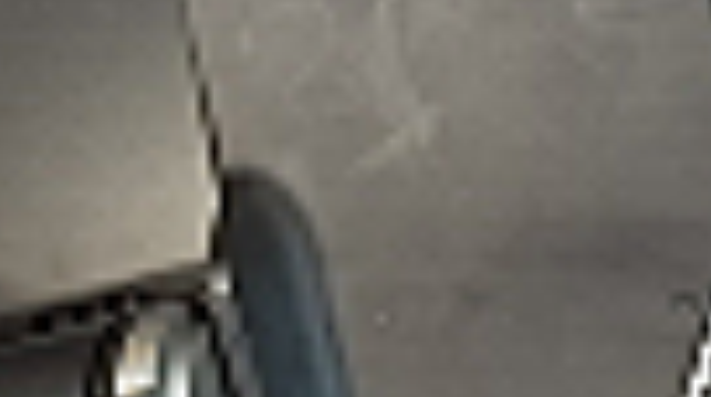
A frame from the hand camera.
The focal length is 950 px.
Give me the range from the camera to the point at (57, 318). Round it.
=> 49 cm
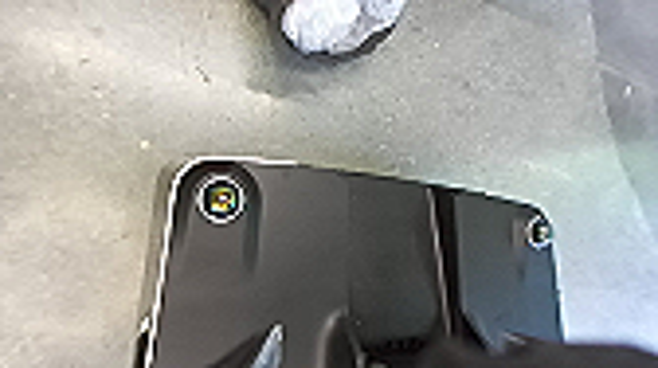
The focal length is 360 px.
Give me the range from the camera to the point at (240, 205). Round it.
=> 44 cm
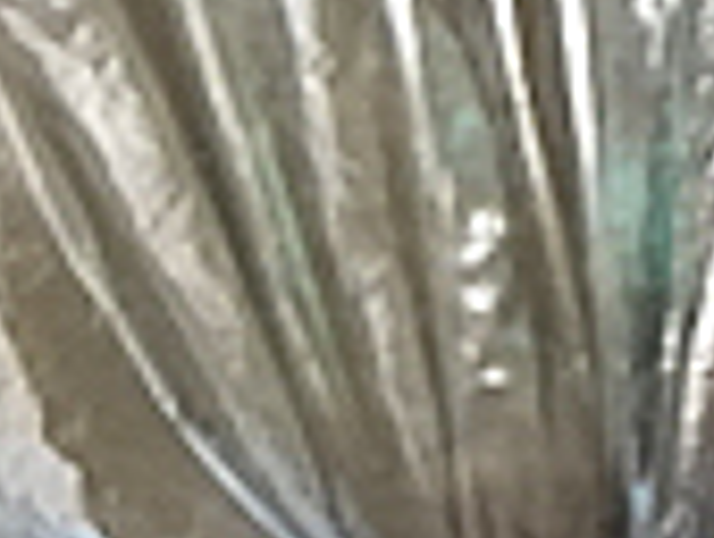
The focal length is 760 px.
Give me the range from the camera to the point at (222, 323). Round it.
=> 13 cm
